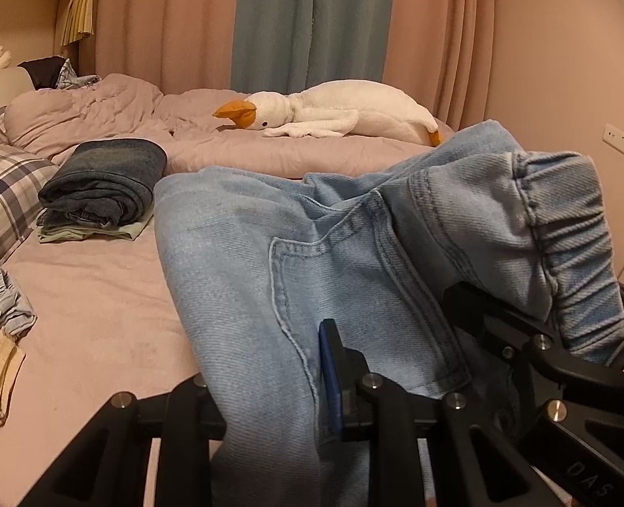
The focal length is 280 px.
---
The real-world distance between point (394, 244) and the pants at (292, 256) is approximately 4.9 centimeters.
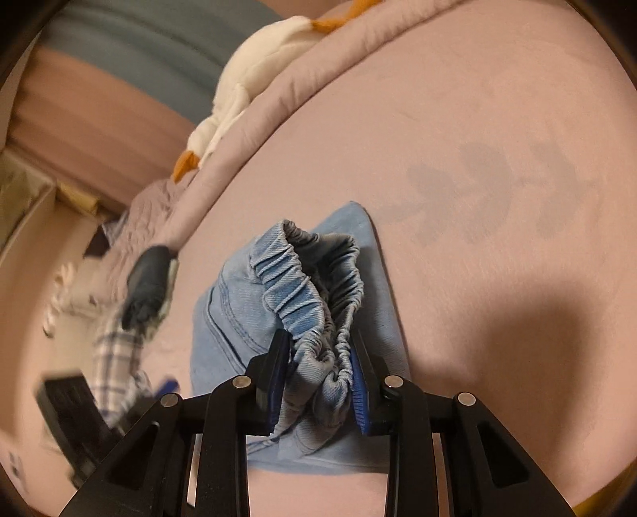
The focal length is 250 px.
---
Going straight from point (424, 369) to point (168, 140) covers 154.7 centimeters.
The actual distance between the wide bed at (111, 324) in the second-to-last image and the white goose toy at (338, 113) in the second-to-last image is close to 74.5 centimeters.
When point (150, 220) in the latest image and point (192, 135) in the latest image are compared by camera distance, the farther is point (150, 220) in the latest image.
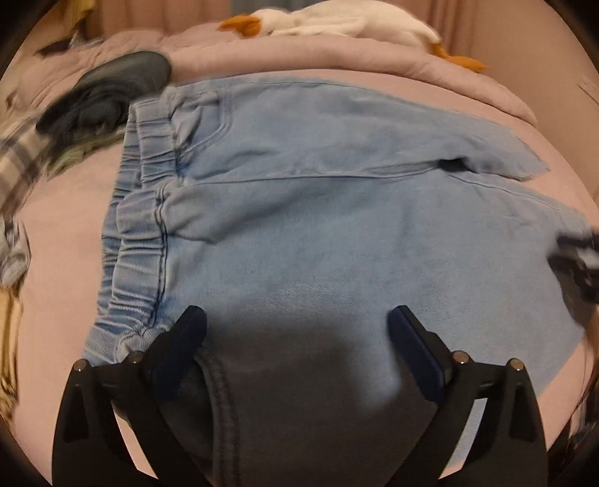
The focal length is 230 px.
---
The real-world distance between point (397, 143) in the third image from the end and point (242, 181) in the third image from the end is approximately 69.1 centimeters.
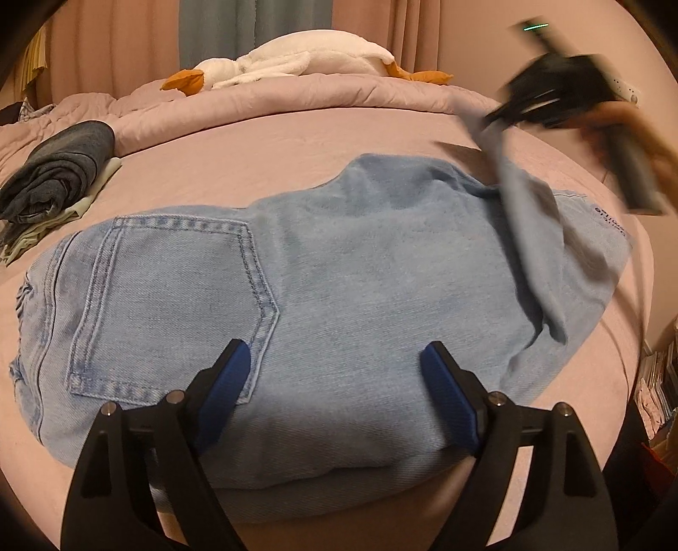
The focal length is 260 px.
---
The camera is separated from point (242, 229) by 14.7 centimeters.
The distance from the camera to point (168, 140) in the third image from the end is 107.2 centimeters.
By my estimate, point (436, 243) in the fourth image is 16.4 centimeters from the camera.
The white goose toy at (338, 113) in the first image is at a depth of 73.5 centimeters.
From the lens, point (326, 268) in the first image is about 13.9 centimeters away.
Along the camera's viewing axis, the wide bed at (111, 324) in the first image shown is 25.2 centimeters out.
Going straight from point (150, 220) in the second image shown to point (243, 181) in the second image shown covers 83.5 centimeters.
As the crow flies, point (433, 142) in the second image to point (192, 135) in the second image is 82.7 centimeters.
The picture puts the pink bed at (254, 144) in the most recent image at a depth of 31.7 centimeters.
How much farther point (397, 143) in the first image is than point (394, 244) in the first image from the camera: 58.8 centimeters.
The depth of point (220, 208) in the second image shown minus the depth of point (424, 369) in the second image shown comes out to 38.3 centimeters.
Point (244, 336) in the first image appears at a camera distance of 9.1 centimeters.
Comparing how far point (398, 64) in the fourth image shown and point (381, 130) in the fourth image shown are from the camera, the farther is point (398, 64) in the fourth image shown.
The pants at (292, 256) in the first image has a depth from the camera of 13.5 centimeters.
